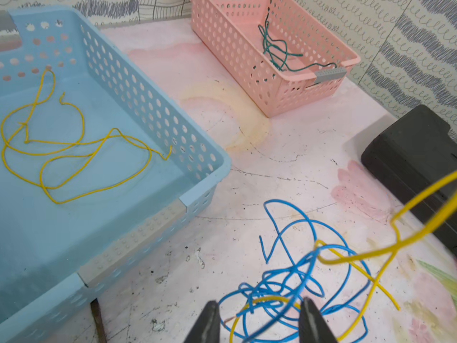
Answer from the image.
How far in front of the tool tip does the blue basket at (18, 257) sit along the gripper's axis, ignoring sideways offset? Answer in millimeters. 98 millimeters
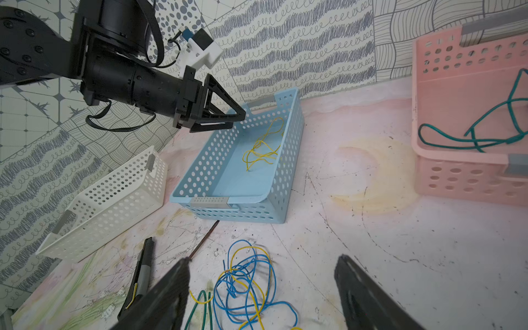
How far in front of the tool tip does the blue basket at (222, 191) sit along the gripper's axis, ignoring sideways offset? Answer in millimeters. 281 millimeters
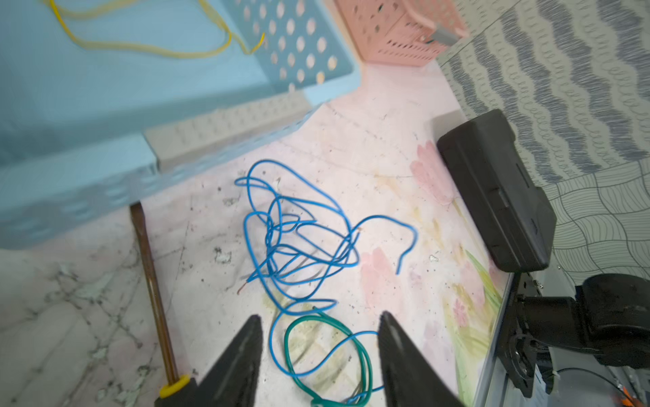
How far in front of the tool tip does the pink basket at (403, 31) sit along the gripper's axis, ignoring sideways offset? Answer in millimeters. 293 millimeters
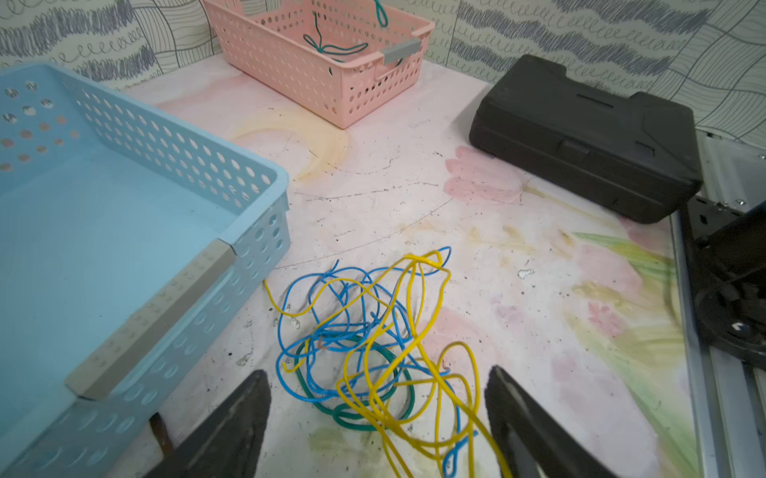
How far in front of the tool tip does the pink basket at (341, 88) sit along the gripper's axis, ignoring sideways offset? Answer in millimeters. 296 millimeters
